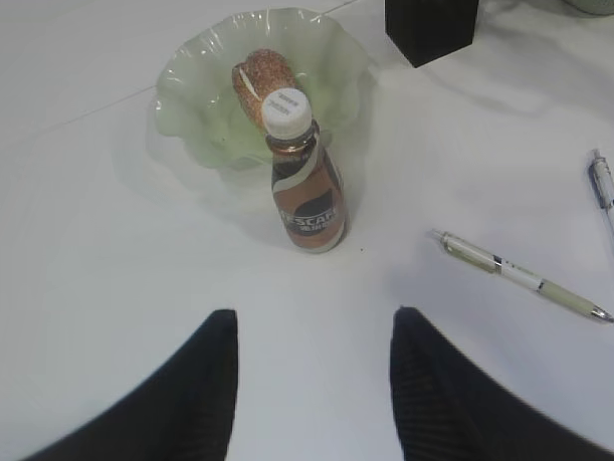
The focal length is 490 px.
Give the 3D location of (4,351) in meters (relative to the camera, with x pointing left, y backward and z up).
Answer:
(0.268, -0.445, -0.107)

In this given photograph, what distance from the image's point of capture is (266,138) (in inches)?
13.02

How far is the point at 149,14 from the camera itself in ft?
2.139

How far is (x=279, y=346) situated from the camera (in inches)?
15.97

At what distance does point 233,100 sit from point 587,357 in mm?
406

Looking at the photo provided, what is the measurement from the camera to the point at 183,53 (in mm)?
520

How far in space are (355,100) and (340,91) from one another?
0.136ft

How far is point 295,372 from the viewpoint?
1.291ft

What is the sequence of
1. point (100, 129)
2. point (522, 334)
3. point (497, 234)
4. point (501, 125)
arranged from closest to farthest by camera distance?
1. point (522, 334)
2. point (497, 234)
3. point (501, 125)
4. point (100, 129)

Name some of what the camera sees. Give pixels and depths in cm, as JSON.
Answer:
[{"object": "plate", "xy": [198, 120], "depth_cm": 51.9}, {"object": "coffee", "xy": [305, 191], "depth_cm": 36.0}]

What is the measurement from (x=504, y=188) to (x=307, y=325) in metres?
0.213

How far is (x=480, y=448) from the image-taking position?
2.63 inches

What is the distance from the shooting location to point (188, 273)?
45.2 centimetres

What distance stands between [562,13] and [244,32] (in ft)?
1.126

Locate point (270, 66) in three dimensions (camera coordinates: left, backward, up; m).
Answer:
(0.035, -0.478, 0.160)

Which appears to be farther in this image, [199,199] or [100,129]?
[100,129]

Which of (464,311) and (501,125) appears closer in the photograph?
(464,311)

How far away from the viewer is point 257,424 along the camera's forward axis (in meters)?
0.380
